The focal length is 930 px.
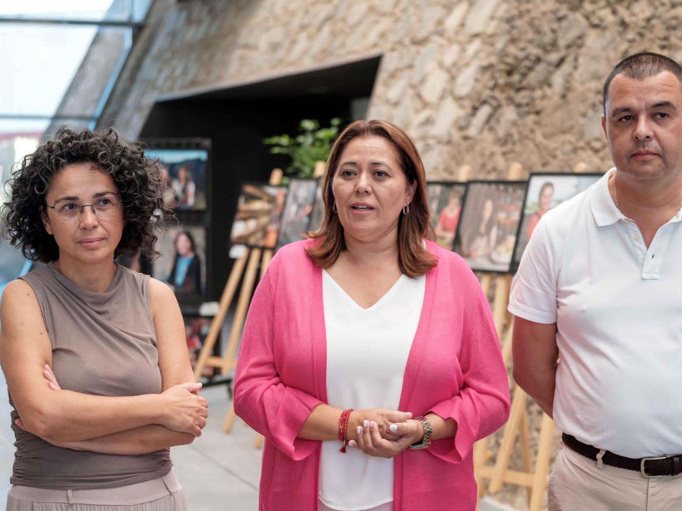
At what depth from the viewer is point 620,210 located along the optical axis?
2135 millimetres

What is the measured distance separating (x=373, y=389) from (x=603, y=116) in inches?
32.0

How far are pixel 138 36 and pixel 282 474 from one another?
36.6 feet

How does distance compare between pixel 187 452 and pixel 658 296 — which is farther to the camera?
pixel 187 452

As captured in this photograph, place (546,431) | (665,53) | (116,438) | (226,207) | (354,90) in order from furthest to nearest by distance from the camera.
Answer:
1. (226,207)
2. (354,90)
3. (665,53)
4. (546,431)
5. (116,438)

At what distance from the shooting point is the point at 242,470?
17.3 ft

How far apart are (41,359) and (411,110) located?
4.87 metres

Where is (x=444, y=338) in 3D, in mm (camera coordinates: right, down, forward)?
(233, 186, 2096)

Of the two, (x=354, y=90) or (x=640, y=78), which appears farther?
(x=354, y=90)

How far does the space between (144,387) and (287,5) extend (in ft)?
23.8

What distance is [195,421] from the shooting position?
78.2 inches

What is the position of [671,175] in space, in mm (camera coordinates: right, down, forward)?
(718, -173, 2038)

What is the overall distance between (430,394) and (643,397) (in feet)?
1.52

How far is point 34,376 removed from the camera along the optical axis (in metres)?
1.87

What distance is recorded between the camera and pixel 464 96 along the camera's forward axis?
19.5 feet

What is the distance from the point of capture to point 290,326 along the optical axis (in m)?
2.11

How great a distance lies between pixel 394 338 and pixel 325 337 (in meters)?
0.15

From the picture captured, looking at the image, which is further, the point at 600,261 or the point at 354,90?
the point at 354,90

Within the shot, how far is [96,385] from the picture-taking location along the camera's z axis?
76.3 inches

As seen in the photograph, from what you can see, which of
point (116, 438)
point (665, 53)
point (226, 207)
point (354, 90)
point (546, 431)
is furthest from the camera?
point (226, 207)

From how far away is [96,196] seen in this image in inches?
79.6

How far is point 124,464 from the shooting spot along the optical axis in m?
1.96

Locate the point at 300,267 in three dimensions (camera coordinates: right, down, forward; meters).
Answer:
(-0.09, 0.03, 2.18)
